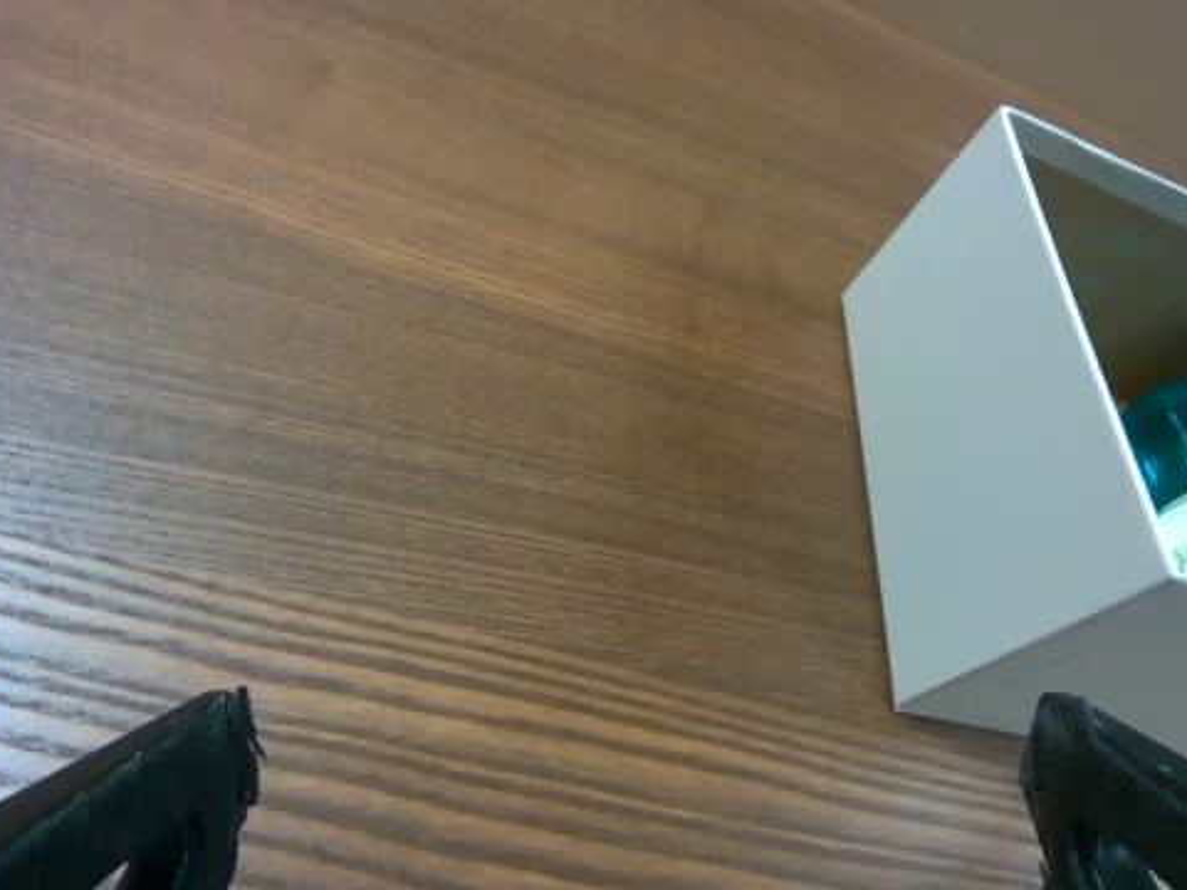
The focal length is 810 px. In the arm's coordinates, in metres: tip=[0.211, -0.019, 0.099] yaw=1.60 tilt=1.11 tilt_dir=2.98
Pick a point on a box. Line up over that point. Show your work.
Box: pixel (1064, 285)
Spot straight below the gripper: (459, 861)
Offset right in the picture ≈ 0.131 m
Offset up in the picture ≈ 0.140 m
Picture right, in the arm's axes = (cos(yaw), sin(yaw)) = (cos(1.60), sin(1.60)) = (-0.029, 1.000)
Picture up, in the arm's axes = (-sin(yaw), cos(yaw)) = (-1.000, -0.029)
Move = offset right × picture right + offset up × picture up = 0.131 × (-0.029, 1.000) + 0.140 × (-1.000, -0.029) = (-0.144, 0.127) m
Target = tip + move = (0.211, -0.019) + (-0.144, 0.127) = (0.067, 0.108) m
Length of the move = √((-0.144)² + 0.127²) = 0.192 m
Lined up already (within 0.02 m)? 0.192 ≥ 0.02, so no
